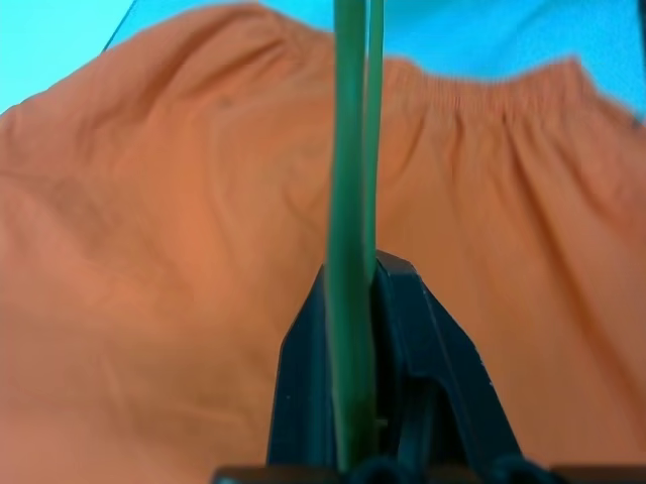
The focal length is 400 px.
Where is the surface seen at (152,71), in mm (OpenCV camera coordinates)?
(-97, -100, 229)

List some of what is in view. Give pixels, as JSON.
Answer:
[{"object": "wire", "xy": [351, 251]}]

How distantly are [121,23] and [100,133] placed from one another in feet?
0.408

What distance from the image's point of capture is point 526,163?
22.6cm

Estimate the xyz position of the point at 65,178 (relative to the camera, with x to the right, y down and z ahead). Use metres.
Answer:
(-0.139, -0.035, 0.215)

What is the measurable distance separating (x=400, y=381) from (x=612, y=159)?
0.750 feet

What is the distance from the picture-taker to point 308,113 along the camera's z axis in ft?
0.750

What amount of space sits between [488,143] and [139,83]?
20.7 centimetres

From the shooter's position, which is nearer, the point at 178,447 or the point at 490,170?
the point at 178,447

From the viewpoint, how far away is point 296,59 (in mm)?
249

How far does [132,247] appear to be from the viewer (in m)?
0.207

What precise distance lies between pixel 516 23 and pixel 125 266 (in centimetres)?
32.7

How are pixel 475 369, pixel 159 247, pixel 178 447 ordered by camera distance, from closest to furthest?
pixel 475 369 → pixel 178 447 → pixel 159 247

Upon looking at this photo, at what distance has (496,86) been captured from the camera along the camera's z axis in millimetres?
252

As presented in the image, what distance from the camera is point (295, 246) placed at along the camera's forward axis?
197 millimetres

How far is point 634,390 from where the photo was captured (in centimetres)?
18.2

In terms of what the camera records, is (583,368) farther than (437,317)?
Yes

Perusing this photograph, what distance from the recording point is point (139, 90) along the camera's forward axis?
229 mm
